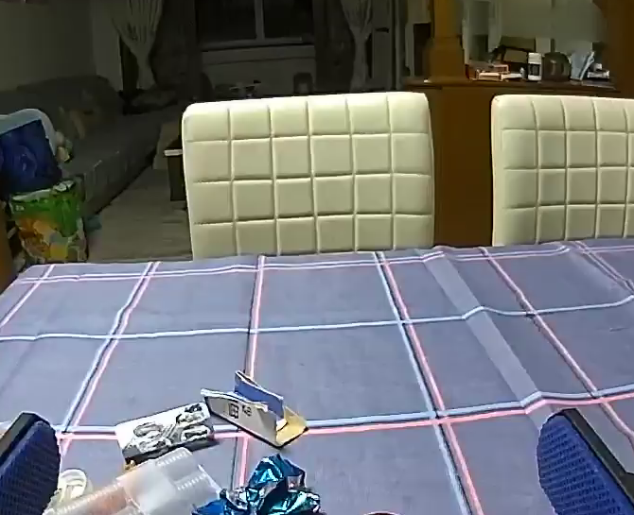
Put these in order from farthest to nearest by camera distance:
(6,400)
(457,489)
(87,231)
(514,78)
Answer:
(87,231), (514,78), (6,400), (457,489)

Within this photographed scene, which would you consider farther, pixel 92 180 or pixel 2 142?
pixel 92 180

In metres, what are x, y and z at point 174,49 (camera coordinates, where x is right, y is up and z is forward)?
(-1.278, 1.888, 4.946)

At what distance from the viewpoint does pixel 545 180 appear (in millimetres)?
915

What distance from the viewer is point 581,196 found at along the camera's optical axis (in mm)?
929

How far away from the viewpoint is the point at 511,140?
0.89 meters

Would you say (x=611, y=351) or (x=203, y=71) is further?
(x=203, y=71)

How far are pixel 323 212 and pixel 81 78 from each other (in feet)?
15.91

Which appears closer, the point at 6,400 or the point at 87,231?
the point at 6,400

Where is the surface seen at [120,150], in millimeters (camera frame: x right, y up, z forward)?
(-1400, 768, 3968)

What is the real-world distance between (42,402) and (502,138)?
75.9 cm

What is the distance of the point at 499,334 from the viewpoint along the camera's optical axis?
57.6cm

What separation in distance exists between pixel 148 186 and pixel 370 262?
3.71 metres

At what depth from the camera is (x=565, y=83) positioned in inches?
81.87

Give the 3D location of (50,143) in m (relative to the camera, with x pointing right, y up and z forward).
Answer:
(-1.408, 0.611, 2.830)

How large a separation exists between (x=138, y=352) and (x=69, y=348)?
0.08 metres

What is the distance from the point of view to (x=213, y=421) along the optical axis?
46.6 cm

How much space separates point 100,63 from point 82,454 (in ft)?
17.95

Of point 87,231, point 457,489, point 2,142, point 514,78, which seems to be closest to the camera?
point 457,489

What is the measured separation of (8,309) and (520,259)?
67.5cm

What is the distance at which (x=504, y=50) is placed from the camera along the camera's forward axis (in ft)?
8.00

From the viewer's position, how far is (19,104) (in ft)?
12.80

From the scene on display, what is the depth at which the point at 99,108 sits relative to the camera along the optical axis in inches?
193.72
